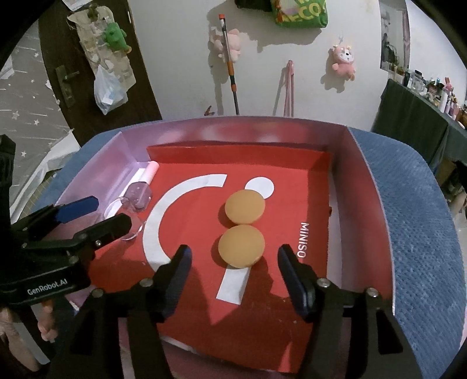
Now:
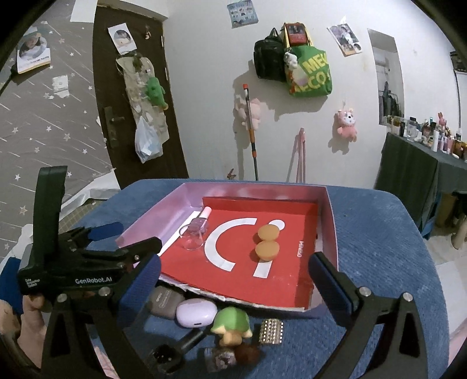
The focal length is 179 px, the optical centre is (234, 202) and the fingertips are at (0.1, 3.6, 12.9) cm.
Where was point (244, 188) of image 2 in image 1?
[210, 127]
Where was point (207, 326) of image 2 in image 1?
out of view
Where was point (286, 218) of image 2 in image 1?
[276, 176]
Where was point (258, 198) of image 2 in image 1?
[230, 141]
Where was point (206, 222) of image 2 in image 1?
[147, 189]
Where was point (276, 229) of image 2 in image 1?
[259, 197]
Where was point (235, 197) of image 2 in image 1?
[197, 142]
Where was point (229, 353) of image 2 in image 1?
out of view
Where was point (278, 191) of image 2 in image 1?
[263, 129]
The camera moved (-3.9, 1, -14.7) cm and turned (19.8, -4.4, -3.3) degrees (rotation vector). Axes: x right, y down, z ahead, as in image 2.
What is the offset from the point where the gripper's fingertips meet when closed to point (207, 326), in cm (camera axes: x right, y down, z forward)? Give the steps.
Same point in image 1: out of view, so can't triangulate
Depth ≈ 17.8 cm
Right of the camera ≈ -3.3 cm
Down from the camera ≈ 15.0 cm
Offset = (right, down, depth) - fingertips = (-3.3, 15.0, 17.8) - (0.1, 3.6, 12.9) = (-3.4, 11.4, 4.9) cm
Between the fingers? no
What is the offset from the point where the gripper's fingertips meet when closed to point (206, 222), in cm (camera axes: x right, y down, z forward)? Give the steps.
Same point in image 1: (147, 189)
Lens distortion: too large to triangulate
Depth ≈ 35.7 cm
Right of the camera = (x - centre x) × depth / focal length = (206 - 234) × 35.7 / 179 = -5.6 cm
Down from the camera = (y - centre y) × depth / focal length = (222 - 202) × 35.7 / 179 = 4.0 cm
Offset = (right, down, depth) - fingertips = (-5.6, 4.0, 35.7) - (0.1, 3.6, 12.9) = (-5.7, 0.4, 22.8) cm
Between the fingers? no
